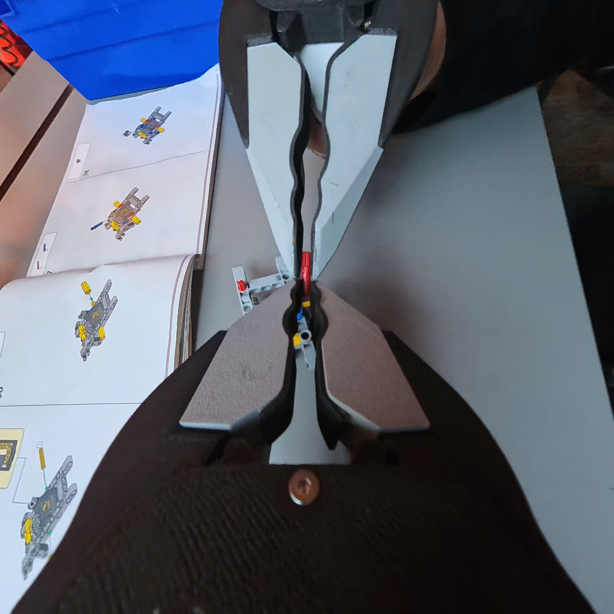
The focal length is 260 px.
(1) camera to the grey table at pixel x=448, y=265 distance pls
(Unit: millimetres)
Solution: 180
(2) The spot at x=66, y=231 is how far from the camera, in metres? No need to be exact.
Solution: 0.27
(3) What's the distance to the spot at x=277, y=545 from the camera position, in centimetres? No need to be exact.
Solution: 4
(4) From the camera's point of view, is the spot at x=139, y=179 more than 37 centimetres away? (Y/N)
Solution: N
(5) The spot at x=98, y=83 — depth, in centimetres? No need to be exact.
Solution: 34
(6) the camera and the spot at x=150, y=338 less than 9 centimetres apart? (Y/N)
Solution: N
